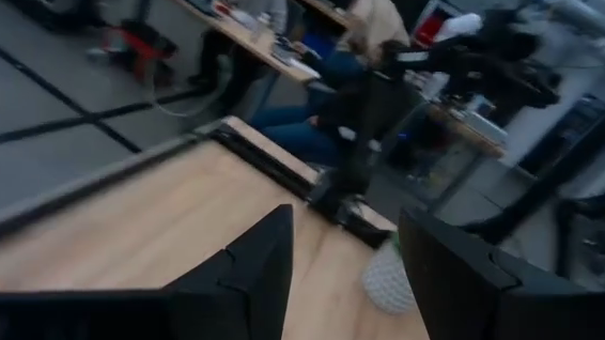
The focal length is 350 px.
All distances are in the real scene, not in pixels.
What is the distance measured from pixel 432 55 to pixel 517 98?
234 millimetres

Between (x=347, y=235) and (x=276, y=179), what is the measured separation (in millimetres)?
243

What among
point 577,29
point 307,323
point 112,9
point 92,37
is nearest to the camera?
point 307,323

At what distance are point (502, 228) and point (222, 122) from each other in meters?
0.791

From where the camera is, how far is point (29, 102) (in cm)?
201.7

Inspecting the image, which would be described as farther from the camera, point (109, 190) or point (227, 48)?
point (227, 48)

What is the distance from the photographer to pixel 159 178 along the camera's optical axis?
0.736 meters

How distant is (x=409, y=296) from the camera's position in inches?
27.17

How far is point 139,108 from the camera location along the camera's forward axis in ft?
8.264

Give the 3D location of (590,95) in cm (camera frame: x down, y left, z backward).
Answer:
(-89.7, -348.1, -399.3)

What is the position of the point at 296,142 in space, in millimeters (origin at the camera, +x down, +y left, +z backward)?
(-163, 34, -2074)

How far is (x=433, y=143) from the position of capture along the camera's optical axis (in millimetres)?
3280

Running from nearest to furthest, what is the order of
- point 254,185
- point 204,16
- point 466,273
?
point 466,273, point 254,185, point 204,16

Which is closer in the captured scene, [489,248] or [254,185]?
[489,248]

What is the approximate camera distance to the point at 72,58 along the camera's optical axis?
8.428 ft

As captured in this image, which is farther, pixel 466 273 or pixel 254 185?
pixel 254 185

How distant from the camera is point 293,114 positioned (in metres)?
2.236

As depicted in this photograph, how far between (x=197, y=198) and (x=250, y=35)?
5.894ft

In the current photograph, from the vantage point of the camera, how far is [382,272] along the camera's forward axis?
0.721 metres

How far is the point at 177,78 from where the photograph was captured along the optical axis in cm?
312.3

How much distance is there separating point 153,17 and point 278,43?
1.354 m

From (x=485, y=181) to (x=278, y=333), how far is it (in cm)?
485.8

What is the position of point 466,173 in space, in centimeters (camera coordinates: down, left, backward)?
(3.6, -160.2, -330.9)
